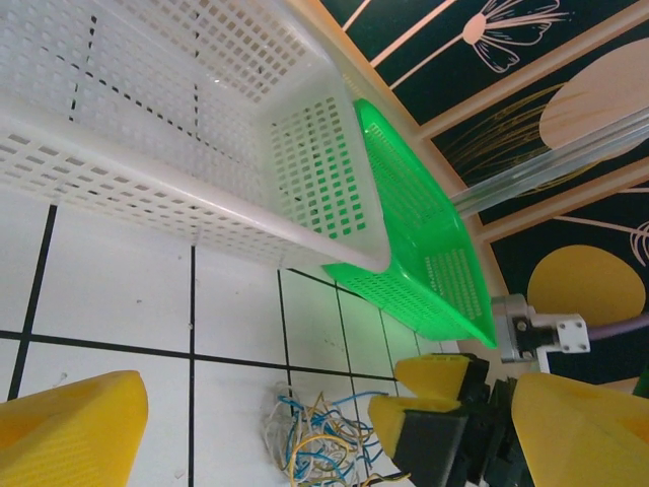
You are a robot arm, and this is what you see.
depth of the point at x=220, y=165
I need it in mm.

about 375mm

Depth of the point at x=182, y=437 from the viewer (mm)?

about 245mm

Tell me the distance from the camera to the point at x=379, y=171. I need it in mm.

about 613mm

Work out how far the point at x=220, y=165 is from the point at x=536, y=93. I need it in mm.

about 553mm

